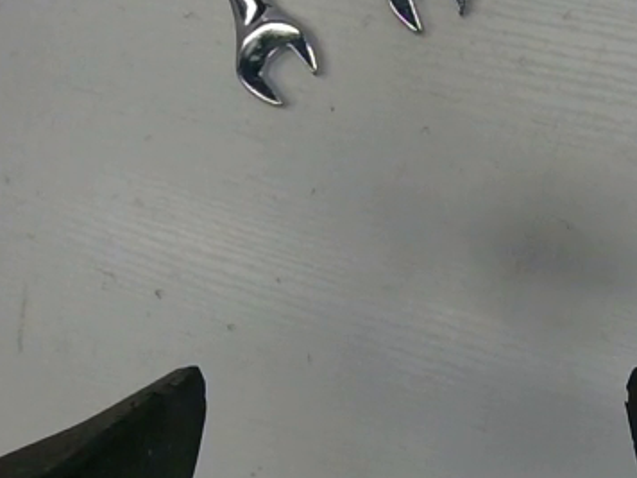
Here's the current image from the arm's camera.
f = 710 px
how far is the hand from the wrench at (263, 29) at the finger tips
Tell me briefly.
0.152 m.
